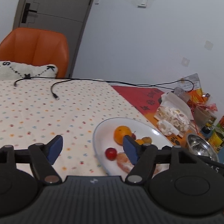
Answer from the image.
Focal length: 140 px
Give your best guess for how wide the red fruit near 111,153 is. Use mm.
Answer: Around 24 mm across.
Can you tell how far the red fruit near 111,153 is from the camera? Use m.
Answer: The red fruit near 111,153 sits about 0.262 m away.
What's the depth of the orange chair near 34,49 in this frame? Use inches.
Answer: It's 31.7 in away.
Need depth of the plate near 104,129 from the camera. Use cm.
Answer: Somewhere near 30.9 cm.
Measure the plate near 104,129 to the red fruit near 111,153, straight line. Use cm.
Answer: About 6.3 cm, straight-line.
